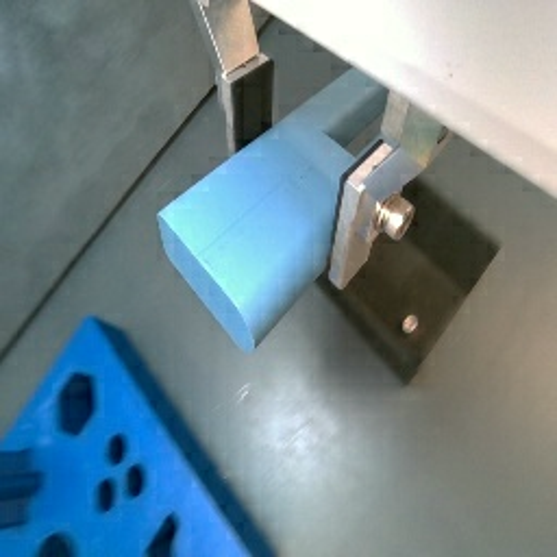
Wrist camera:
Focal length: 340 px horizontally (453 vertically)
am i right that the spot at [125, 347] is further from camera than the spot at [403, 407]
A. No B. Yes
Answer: B. Yes
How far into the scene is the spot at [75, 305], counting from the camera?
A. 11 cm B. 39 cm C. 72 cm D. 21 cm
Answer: B. 39 cm
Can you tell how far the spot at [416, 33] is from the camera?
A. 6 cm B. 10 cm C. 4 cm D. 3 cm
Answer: A. 6 cm
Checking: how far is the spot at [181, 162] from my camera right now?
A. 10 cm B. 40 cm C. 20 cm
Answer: B. 40 cm
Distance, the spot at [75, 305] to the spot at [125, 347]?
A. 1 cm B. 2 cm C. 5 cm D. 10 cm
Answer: D. 10 cm
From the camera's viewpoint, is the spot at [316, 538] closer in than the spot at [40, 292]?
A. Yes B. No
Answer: A. Yes
